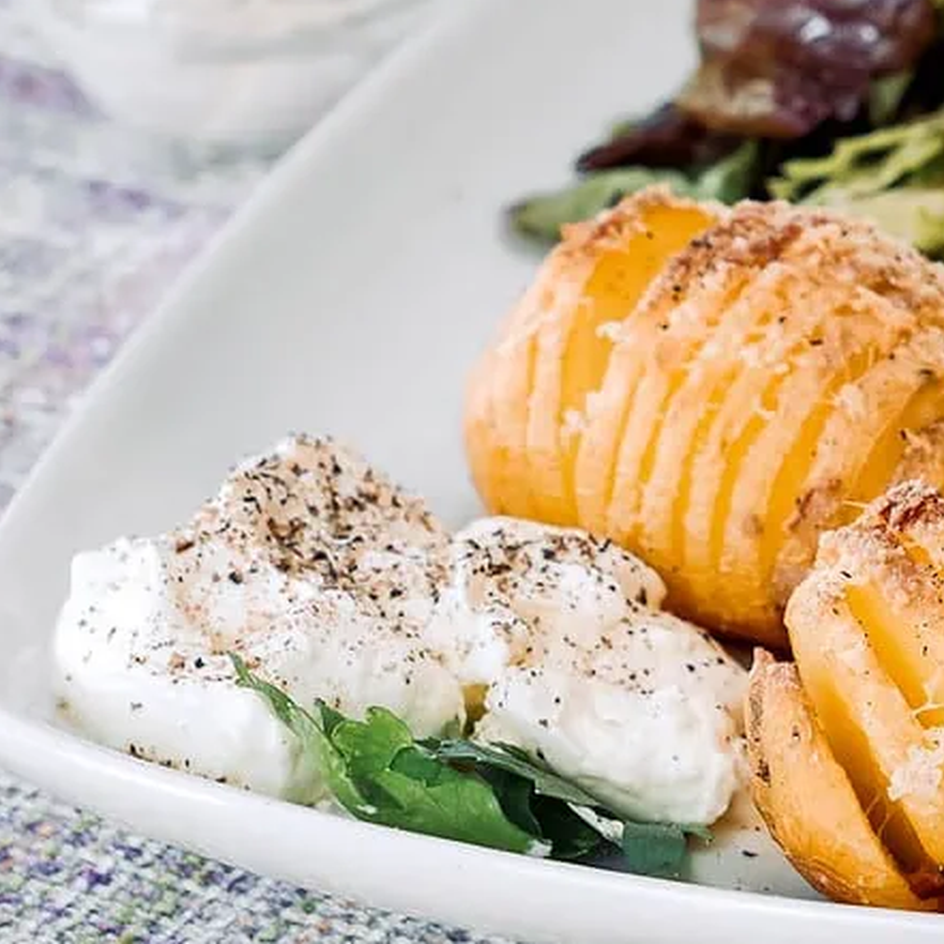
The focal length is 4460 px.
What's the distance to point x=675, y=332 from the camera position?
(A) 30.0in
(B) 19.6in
(B)
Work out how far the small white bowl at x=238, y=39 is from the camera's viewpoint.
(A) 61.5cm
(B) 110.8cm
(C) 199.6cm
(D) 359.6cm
(A)
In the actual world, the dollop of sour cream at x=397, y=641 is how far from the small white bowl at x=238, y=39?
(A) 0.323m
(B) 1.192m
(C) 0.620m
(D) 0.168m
(D)
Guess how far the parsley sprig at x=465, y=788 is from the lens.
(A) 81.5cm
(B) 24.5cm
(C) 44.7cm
(C)
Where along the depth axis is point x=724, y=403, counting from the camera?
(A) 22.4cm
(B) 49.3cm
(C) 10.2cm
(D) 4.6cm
(B)
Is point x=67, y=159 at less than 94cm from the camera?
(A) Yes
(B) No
(A)
